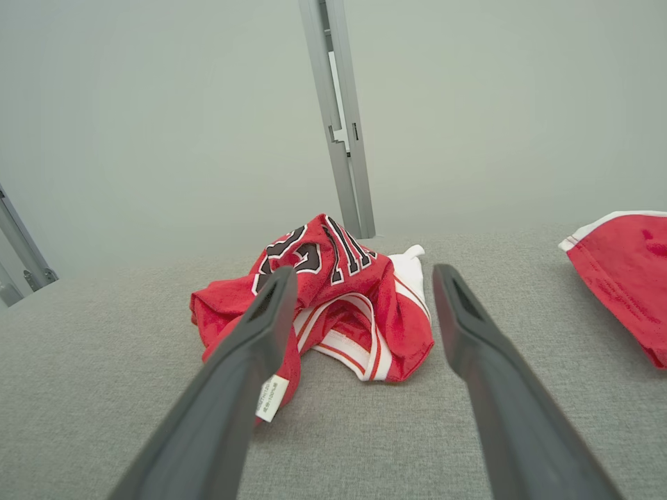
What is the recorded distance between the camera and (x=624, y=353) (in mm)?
235

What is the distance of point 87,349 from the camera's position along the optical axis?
37.7cm

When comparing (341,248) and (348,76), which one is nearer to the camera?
(341,248)

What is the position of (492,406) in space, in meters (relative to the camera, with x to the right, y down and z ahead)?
(0.031, 0.030, 0.064)

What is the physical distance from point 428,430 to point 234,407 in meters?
0.193

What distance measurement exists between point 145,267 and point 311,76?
0.481m

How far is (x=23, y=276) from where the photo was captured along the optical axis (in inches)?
42.85

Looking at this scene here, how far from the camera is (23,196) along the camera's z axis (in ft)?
3.333

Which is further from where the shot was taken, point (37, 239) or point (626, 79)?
point (37, 239)

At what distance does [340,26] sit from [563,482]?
745mm

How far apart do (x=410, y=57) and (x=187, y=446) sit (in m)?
0.721

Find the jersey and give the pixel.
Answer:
[338, 305]

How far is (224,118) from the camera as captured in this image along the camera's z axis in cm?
77.8

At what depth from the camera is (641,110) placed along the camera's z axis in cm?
58.6

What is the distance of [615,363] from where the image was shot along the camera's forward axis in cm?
22.9

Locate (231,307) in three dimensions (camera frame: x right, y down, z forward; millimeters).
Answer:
(-77, 44, 265)

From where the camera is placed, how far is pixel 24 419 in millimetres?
303
